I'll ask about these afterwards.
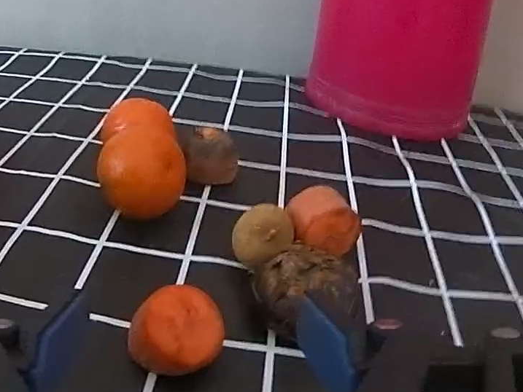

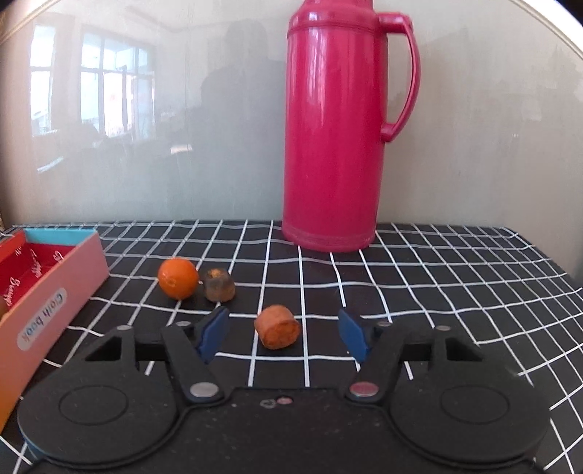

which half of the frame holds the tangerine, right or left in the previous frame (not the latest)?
left
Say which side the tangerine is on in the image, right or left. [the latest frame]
left
